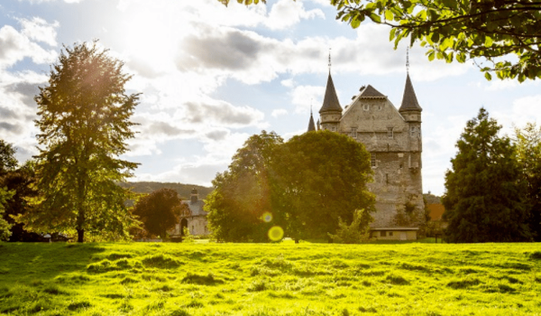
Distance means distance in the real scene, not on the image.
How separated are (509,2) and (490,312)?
958 centimetres

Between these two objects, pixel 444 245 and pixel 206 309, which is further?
pixel 444 245

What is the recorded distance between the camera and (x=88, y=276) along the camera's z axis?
17.5 metres

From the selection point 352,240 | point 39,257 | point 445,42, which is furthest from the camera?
point 352,240

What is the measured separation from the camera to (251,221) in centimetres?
4762

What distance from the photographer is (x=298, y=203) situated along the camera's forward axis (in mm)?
50406

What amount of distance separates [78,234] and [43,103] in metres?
8.47

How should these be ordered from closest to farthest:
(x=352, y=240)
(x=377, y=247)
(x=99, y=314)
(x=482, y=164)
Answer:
(x=99, y=314)
(x=377, y=247)
(x=352, y=240)
(x=482, y=164)

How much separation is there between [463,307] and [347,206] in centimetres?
3902

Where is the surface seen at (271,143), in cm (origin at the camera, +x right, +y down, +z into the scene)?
(15, -162, 5219)

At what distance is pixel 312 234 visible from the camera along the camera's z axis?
52.6 m

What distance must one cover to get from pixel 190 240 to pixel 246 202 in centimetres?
1274

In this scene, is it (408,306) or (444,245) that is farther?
(444,245)

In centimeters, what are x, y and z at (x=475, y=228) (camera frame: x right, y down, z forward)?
(2060, 711, 4819)

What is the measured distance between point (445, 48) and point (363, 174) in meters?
50.5

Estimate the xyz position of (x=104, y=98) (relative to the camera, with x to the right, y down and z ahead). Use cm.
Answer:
(-1060, -376, 3056)

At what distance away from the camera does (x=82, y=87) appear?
30094 mm

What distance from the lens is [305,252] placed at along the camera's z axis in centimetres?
2366

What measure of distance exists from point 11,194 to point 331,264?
21126 mm

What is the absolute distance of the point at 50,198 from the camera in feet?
93.0

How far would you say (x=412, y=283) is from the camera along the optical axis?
57.0 feet

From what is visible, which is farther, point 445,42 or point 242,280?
point 242,280

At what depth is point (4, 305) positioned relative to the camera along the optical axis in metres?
12.7
